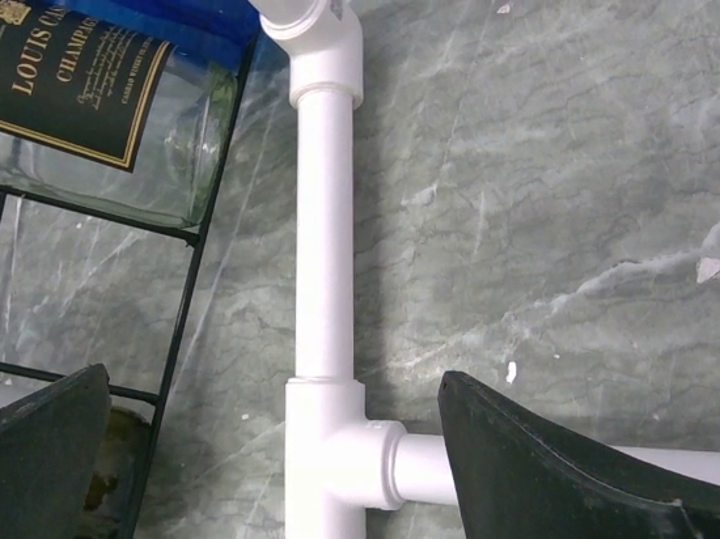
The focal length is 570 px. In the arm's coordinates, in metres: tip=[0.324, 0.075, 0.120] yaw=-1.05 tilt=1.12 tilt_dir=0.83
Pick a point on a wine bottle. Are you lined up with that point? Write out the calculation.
Wine bottle: pixel (76, 111)
Going straight down, the gripper lands at: (417, 392)
Error right in the picture ≈ -0.099 m
Error up in the picture ≈ 0.109 m
Picture right, in the arm's axes = (cos(yaw), sin(yaw)) = (cos(-1.05), sin(-1.05)) = (0.498, -0.867)
Picture up, in the arm's axes = (-sin(yaw), cos(yaw)) = (0.867, 0.498)
Move = error right · picture right + error up · picture up = -0.099 · (0.498, -0.867) + 0.109 · (0.867, 0.498) = (0.045, 0.140) m
Target = tip + move = (0.324, 0.075) + (0.045, 0.140) = (0.369, 0.215) m
Length of the move = √(0.045² + 0.140²) = 0.147 m
Lined up (within 0.02 m)? 0.147 ≥ 0.02, so no
